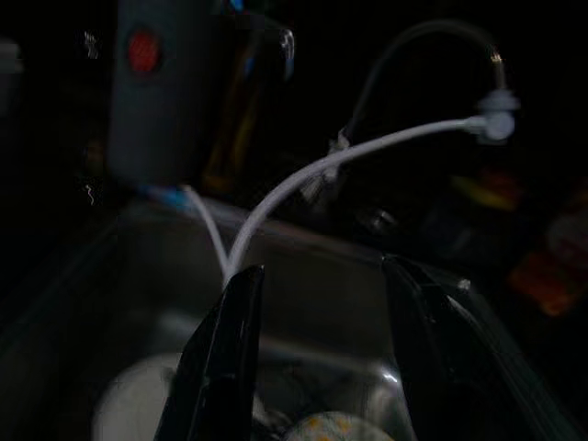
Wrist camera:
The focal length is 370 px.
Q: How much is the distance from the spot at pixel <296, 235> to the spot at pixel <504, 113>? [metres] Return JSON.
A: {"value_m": 0.302}
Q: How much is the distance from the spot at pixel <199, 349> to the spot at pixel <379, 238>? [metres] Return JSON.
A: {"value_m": 0.539}
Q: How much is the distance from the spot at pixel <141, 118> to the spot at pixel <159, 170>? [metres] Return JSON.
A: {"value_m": 0.068}
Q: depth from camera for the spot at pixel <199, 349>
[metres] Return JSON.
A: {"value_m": 0.071}
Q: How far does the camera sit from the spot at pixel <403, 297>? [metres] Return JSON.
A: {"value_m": 0.086}
